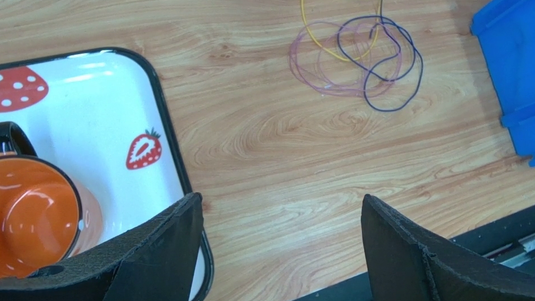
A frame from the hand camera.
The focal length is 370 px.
Input: If a curtain were drawn across the photo starting from the right edge, would the orange mug at x=16, y=215 be hidden before the centre is?
Output: no
Input: Pushing the orange mug at x=16, y=215 from its right side in the image, would it travel toward the edge or the middle of the photo?
Output: the edge
